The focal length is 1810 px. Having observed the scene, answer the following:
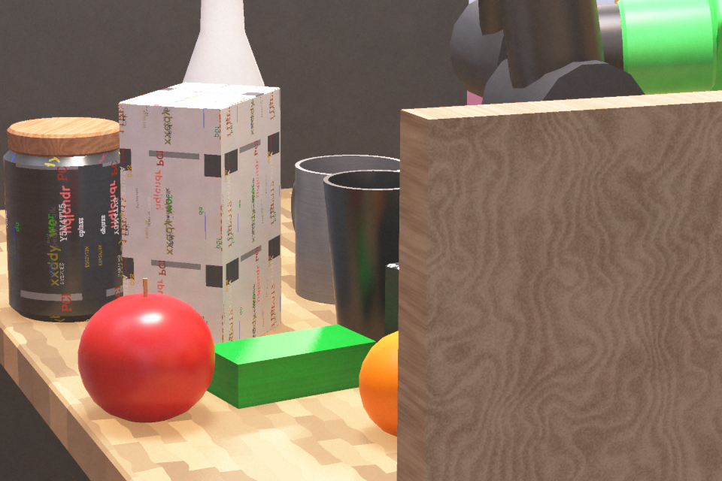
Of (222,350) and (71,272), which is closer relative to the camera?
(222,350)

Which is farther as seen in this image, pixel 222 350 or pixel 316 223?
pixel 316 223

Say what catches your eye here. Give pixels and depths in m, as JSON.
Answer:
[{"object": "block", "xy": [288, 365], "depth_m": 1.036}, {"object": "box", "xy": [204, 202], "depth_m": 1.095}]

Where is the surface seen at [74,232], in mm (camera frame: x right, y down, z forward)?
(-187, -5, 1182)

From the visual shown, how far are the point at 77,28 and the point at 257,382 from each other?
1.987 ft

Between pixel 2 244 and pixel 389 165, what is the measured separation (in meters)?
0.334

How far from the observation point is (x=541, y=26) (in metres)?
1.203

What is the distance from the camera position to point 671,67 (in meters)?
1.318

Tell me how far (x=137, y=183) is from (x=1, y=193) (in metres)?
0.471

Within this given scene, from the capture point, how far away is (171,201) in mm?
1102

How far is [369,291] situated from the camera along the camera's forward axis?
1.124 meters

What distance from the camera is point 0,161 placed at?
1541 millimetres

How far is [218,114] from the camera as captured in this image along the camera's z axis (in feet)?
3.542

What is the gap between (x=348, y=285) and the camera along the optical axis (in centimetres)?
112.9

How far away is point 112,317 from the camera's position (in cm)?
97.7

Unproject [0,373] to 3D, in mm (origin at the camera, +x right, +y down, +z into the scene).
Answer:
(-315, 116, 1580)

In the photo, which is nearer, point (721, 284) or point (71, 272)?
point (721, 284)

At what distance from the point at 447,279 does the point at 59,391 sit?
22.29 inches
